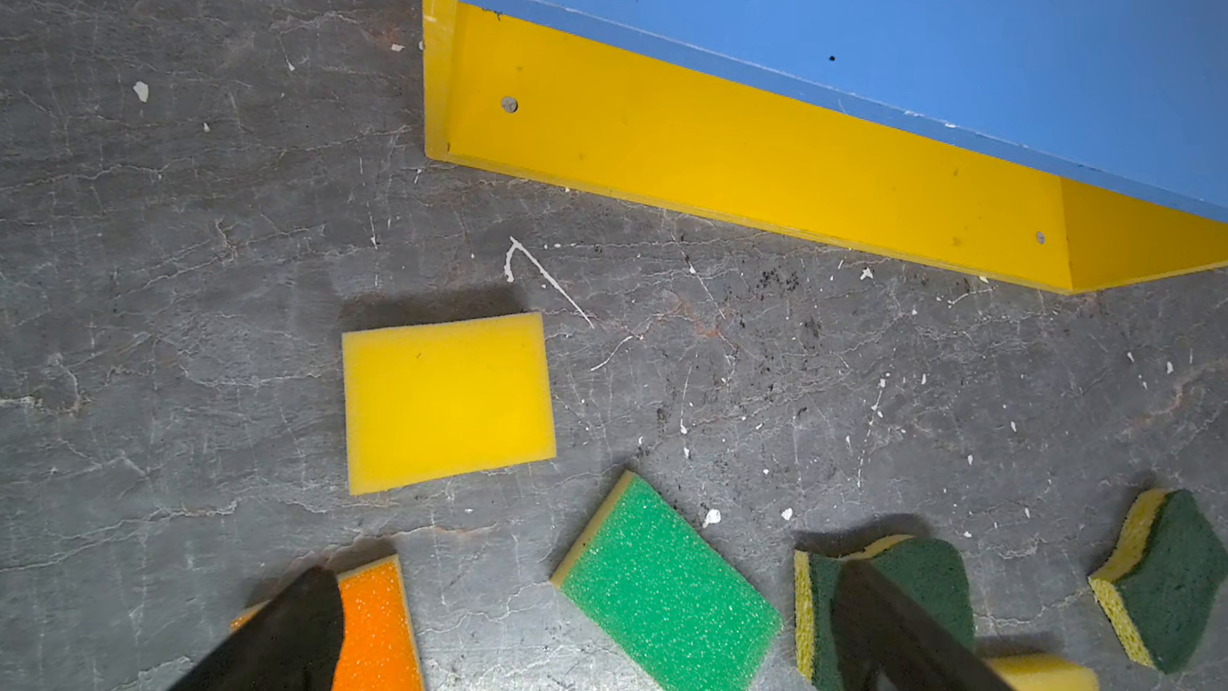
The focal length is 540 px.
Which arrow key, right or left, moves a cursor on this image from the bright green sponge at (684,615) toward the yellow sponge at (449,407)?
Left.
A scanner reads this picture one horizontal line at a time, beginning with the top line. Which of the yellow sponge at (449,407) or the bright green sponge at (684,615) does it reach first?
The yellow sponge.
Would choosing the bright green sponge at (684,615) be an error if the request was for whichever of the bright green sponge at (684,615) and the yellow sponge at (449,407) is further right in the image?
No.
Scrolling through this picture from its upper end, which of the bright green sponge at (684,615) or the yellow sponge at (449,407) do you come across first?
The yellow sponge.
